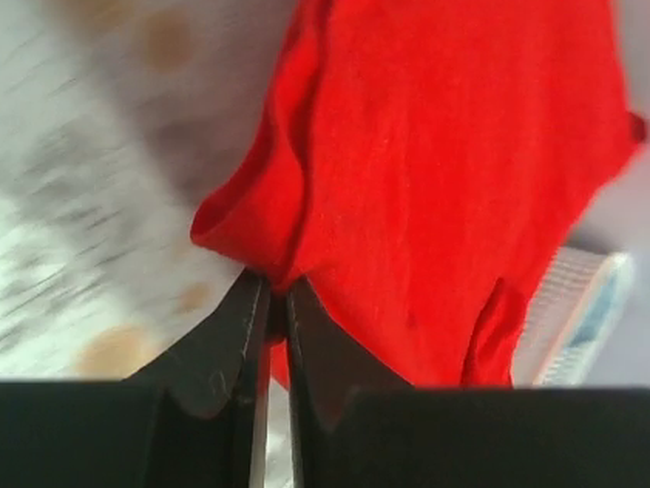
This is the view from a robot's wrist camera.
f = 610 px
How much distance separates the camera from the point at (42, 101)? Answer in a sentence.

The estimated depth of the point at (42, 101) from the camera is 21.8 cm.

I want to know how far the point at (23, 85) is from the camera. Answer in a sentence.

The point at (23, 85) lies at roughly 21.0 cm from the camera.

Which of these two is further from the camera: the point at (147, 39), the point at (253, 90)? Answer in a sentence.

Of the point at (147, 39) and the point at (253, 90), the one farther from the camera is the point at (253, 90).

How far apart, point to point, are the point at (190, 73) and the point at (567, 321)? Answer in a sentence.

The actual distance between the point at (190, 73) and the point at (567, 321) is close to 59.0 cm.

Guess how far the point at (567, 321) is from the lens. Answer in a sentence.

Looking through the camera, the point at (567, 321) is about 72.1 cm away.

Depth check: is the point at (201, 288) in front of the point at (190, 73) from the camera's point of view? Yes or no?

no

